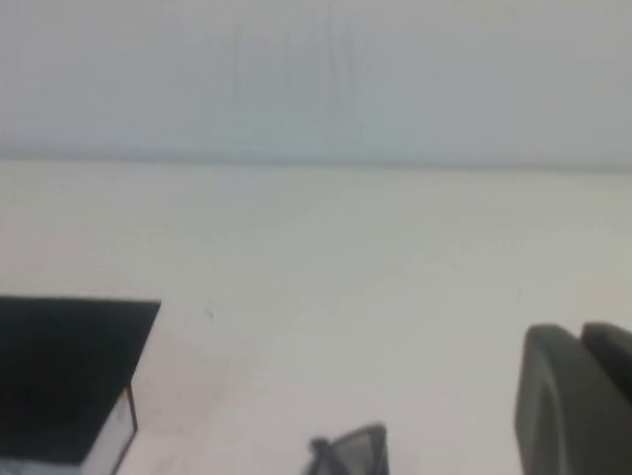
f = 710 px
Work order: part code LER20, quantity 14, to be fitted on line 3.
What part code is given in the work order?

The part code is LER20.

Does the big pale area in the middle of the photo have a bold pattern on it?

No, it looks mostly plain and smooth, with no bold pattern.

How far does the case at [35, 364] lie from the point of view of this shot?

about 39.7 cm

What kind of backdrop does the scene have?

A plain, pale backdrop

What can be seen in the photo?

A black flat-topped object, a small dark object, dark rounded shapes and a pale background

I want to know how far the point at [372, 431] is from the camera.

about 40.6 cm

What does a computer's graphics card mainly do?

It produces the images that are shown on the screen.

